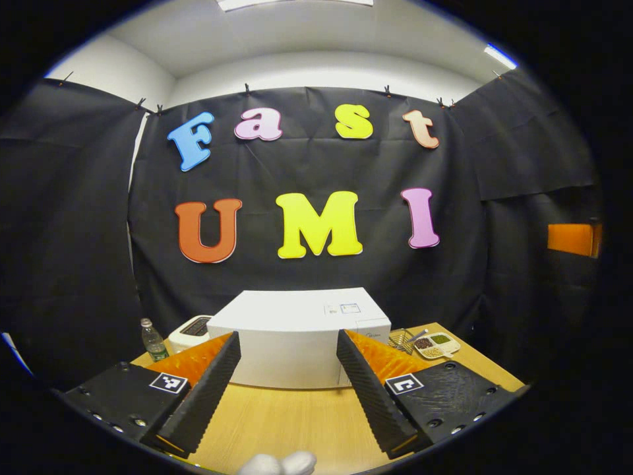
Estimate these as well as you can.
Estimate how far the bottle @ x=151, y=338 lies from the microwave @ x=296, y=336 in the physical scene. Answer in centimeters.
About 37.6 centimeters.

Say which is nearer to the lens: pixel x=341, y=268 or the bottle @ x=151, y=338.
The bottle @ x=151, y=338.

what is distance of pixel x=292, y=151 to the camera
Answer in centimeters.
About 82.6 centimeters.

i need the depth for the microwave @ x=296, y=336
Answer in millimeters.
About 366 millimeters.

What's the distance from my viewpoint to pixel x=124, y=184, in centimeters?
About 61.4 centimeters.

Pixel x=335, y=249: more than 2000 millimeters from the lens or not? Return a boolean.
False

